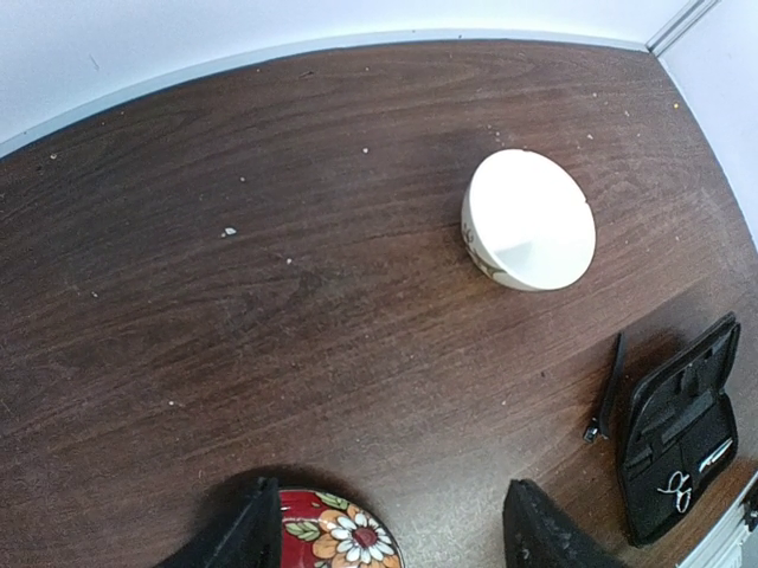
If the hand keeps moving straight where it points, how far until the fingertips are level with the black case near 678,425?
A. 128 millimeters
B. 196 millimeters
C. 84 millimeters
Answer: B
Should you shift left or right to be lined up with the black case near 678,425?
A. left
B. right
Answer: B
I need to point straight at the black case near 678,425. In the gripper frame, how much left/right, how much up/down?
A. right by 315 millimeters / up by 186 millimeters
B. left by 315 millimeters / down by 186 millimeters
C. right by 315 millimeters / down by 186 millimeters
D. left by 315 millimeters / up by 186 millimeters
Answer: C
